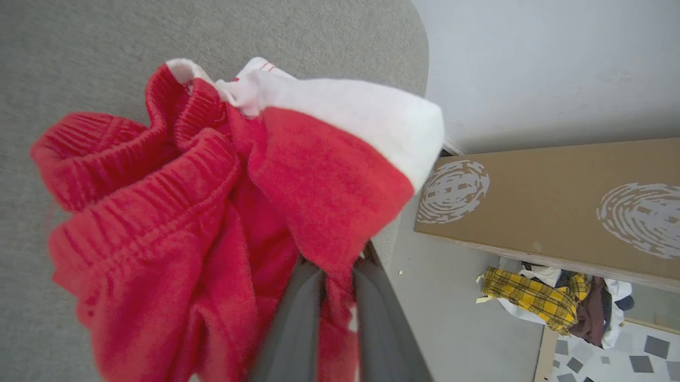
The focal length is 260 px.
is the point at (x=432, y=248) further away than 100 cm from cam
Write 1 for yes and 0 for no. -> 0
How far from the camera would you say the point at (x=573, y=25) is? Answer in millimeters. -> 349 mm.
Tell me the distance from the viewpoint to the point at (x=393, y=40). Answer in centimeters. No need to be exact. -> 28 cm.
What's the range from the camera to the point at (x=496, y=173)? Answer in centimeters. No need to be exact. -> 64 cm.
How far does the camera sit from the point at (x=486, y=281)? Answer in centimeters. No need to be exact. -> 100 cm.
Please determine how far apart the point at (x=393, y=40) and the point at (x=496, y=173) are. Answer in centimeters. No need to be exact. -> 51 cm.
